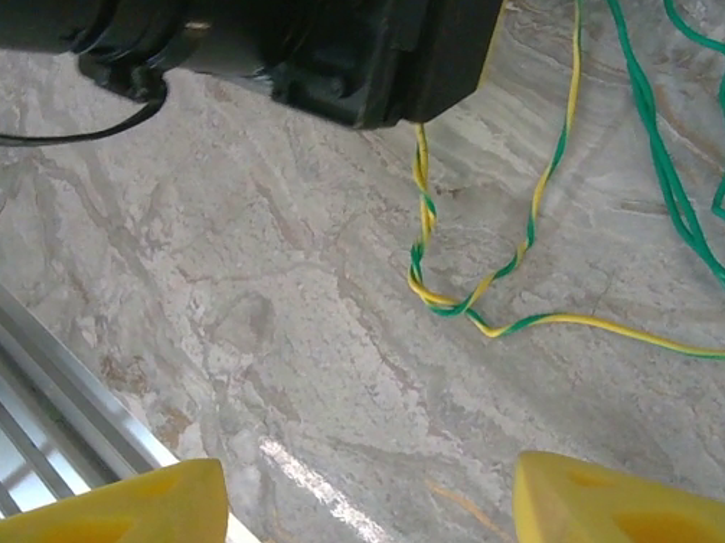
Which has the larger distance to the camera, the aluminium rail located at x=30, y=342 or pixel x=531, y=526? the aluminium rail located at x=30, y=342
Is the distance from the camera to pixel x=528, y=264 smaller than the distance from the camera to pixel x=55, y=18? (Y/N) N
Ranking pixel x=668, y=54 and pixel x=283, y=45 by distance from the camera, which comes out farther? pixel x=668, y=54
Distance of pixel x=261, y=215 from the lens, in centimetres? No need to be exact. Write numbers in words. twenty-eight centimetres
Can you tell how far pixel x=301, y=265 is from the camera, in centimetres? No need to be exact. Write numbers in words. twenty-six centimetres
